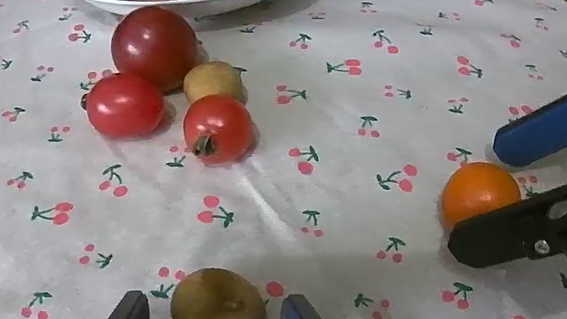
Query: Depth of the mid tomato at (x=125, y=106) from the viewer?
Result: ~0.218 m
Query: The mid tomato at (x=125, y=106) width?
Result: ~0.033 m
Query: In three-dimensional space, how far apart are the mid tomato at (x=125, y=106) and the small brown fruit at (x=216, y=308)?
Result: ~0.107 m
Query: Depth estimate for the small brown fruit at (x=216, y=308), please.
Result: ~0.146 m
